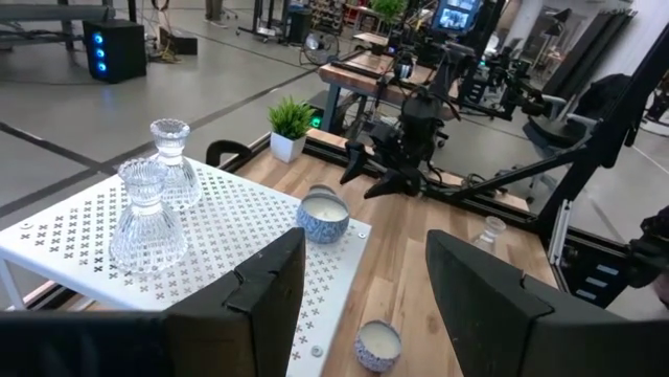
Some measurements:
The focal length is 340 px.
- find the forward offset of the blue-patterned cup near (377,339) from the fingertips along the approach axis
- 25.9 centimetres.
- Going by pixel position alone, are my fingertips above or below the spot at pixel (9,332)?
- Above.
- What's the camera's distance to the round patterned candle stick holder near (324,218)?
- 38.5 centimetres.
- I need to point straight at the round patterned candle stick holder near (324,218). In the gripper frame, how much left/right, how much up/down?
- Left 2.5 centimetres, down 10.4 centimetres.
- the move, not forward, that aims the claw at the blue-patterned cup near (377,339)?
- Right 4.4 centimetres, down 28.3 centimetres.
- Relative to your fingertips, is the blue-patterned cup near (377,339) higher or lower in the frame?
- Lower.
